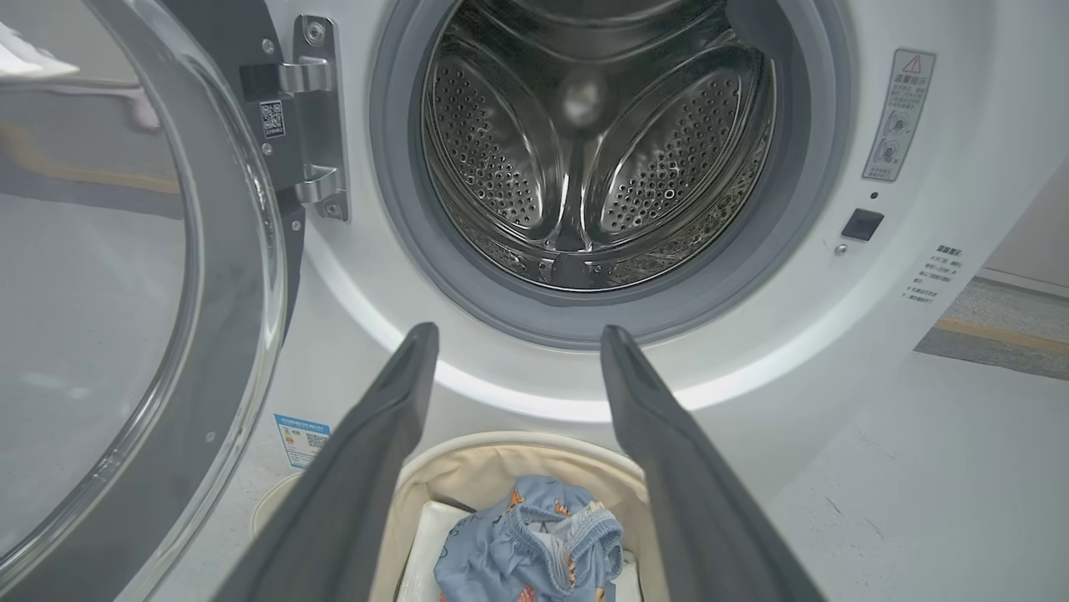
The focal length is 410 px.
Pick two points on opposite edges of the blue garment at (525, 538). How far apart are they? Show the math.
Physical span ~ 15.7 cm
Edges: (447, 538), (621, 538)
Span in pixels = 621 - 447 = 174 px
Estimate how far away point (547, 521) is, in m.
0.36
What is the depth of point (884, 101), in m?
0.25
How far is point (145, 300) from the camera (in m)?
0.20
